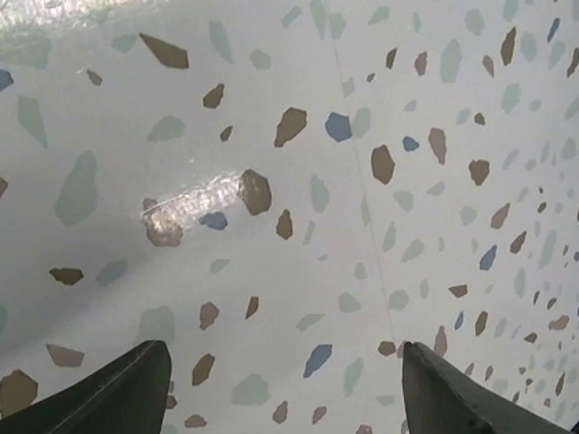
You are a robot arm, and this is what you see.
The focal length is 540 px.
| point column 372, row 396 vs point column 141, row 6 nearer | Point column 141, row 6. |
| point column 263, row 210 vs point column 174, row 31 nearer | Point column 174, row 31. |
| measured distance point column 206, row 185 to point column 145, row 203 | 24 mm. |
| point column 145, row 203 distance from lens | 190 mm. |
